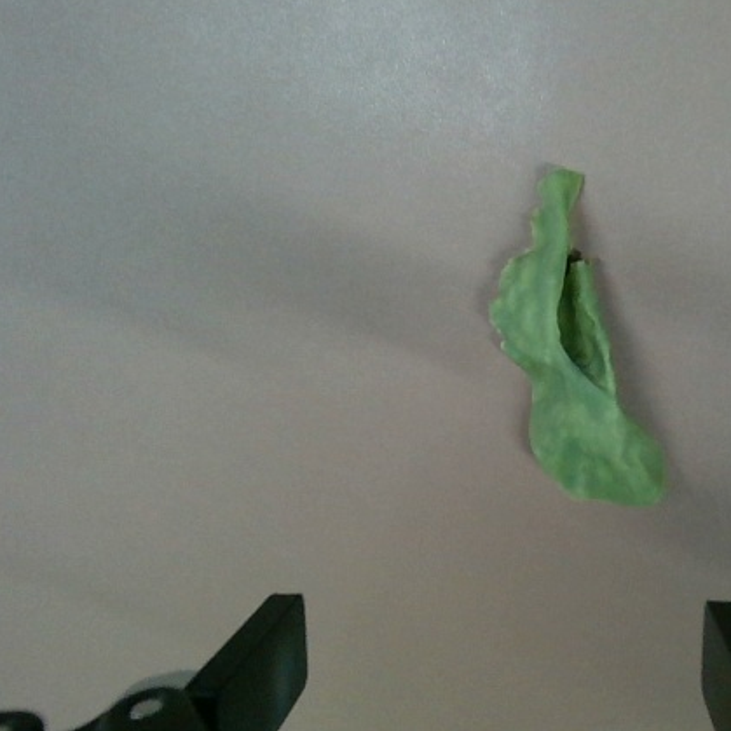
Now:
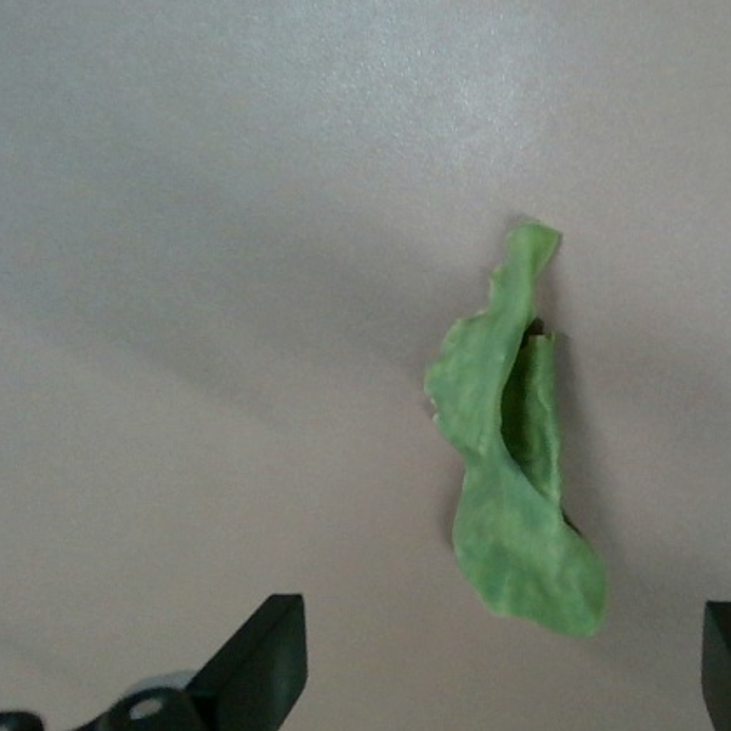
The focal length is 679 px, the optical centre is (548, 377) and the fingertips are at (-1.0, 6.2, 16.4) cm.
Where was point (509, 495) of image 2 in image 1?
[574, 393]
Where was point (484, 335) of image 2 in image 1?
[534, 268]
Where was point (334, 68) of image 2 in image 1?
[375, 68]
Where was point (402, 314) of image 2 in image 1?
[459, 265]
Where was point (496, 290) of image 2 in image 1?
[537, 230]
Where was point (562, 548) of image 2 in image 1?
[624, 430]
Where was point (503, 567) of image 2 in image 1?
[577, 457]
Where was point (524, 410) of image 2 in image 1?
[575, 324]
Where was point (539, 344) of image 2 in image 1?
[580, 268]
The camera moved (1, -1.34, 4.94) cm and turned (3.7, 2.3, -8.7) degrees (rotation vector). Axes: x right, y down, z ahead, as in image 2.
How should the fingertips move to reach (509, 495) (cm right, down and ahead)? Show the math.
In image 1: (574, 393)
Lens distortion: small
With the camera's turn undone = (574, 393) rotated by (-3.7, -2.3, 8.7) degrees = (541, 439)
Disparity in y = 439 - 495 = -56 px
Pixels from centre = 439 - 377 = 62 px
Depth = (focal length * move down - pixels from centre * move ahead) / disparity = (679 * (-1.34) - 62 * 4.94) / (-56) = (-909.86 - 306.28) / (-56) = -1216.14 / (-56) = 21.7 cm
Right of the camera = (x - centre x) * depth / focal length = (509 - 548) * 21.7 / 679 = -1.2 cm
Down from the camera = (y - centre y) * depth / focal length = (495 - 377) * 21.7 / 679 = 3.8 cm
Offset = (right, down, depth) - fingertips = (-1.2, 3.8, 21.7) - (-1.0, 6.2, 16.4) = (-0.2, -2.4, 5.3) cm
If I closed now, would that point be between the fingertips? no
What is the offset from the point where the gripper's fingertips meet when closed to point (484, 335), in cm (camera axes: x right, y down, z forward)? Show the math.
In image 1: (534, 268)
Lens distortion: small
With the camera's turn undone = (534, 268) rotated by (-3.7, -2.3, 8.7) degrees = (520, 309)
Disparity in x = 520 - 484 = 36 px
Pixels from centre = 520 - 548 = -28 px
Depth = (focal length * move right - pixels from centre * move ahead) / disparity = (679 * 1 - (-28) * 4.94) / 36 = (679 - (-138.32)) / 36 = 817.32 / 36 = 22.7 cm
Right of the camera = (x - centre x) * depth / focal length = (484 - 548) * 22.7 / 679 = -2.1 cm
Down from the camera = (y - centre y) * depth / focal length = (335 - 377) * 22.7 / 679 = -1.4 cm
Offset = (right, down, depth) - fingertips = (-2.1, -1.4, 22.7) - (-1.0, 6.2, 16.4) = (-1.1, -7.6, 6.3) cm
If I closed now, would that point be between the fingertips? no
